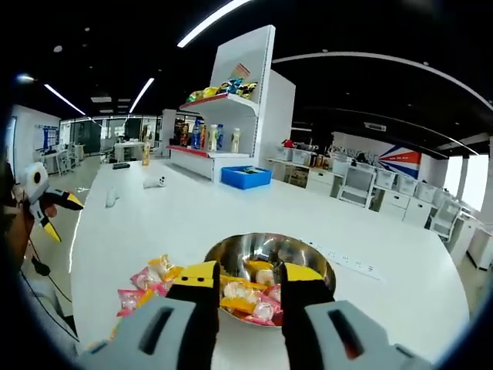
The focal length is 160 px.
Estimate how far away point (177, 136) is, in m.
6.675
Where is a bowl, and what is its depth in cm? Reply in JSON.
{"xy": [309, 259], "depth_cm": 25.3}
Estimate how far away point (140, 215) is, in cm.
44.4
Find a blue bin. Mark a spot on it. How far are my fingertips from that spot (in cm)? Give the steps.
Where the fingertips would meet: pixel (267, 252), depth ≈ 12.8 cm
Blue bin: pixel (247, 178), depth ≈ 87.7 cm
Forward = object depth - fingertip depth = 87.7 - 12.8 = 74.9 cm
Right of the fingertips ≈ -4.6 cm
Down from the fingertips ≈ -9.5 cm
Distance = √(forward² + right² + down²) = √(74.9² + (-4.6)² + (-9.5)²) = 75.6 cm
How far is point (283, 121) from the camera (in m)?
3.183
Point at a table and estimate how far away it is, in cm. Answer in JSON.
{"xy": [184, 212], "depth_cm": 53.3}
